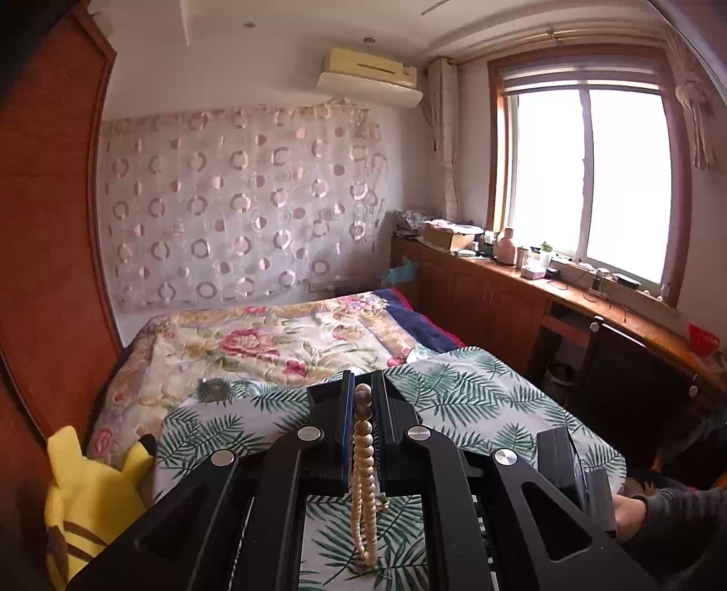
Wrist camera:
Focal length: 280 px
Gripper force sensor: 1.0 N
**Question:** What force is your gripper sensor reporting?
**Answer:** My gripper force sensor is reporting 1.0 N.

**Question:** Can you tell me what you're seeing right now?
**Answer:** I see a bedroom with a bed covered in patterned bedding, a bright window above a long wooden counter, an air conditioner on the wall, a yellow plush toy, and a string of beads at my black gripper.

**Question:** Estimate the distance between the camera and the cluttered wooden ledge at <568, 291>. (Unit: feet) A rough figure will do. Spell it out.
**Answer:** Four feet

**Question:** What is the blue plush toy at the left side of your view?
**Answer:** The plush toy at the left is yellow, not blue, and it looks like Pikachu.

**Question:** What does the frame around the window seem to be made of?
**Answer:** The window frame seems to be made of reddish-brown wood.

